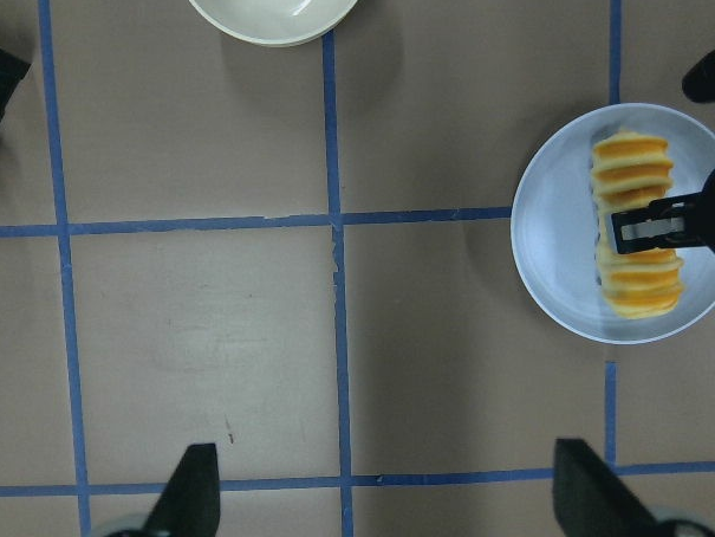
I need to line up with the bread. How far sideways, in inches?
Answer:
9.1 in to the right
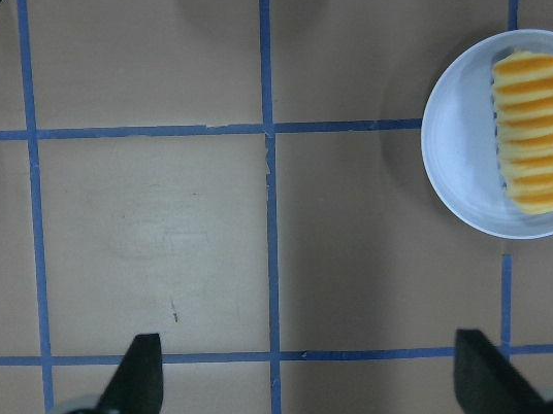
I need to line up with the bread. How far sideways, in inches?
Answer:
9.0 in to the right
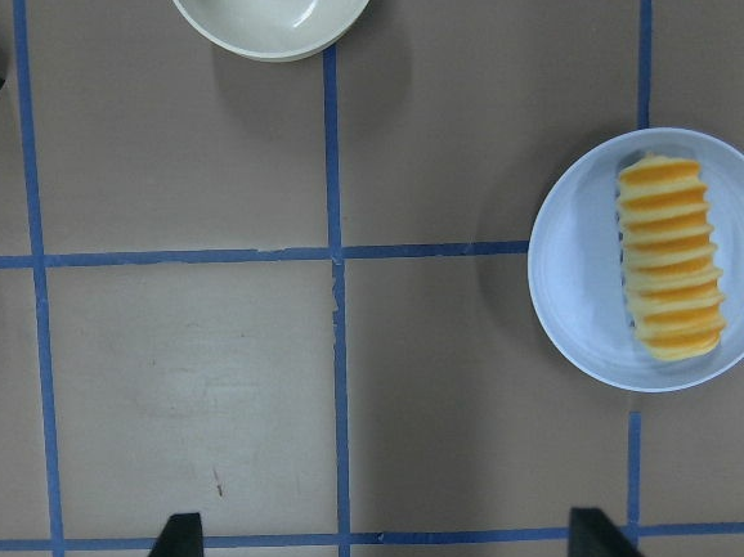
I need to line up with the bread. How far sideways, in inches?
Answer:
8.9 in to the right
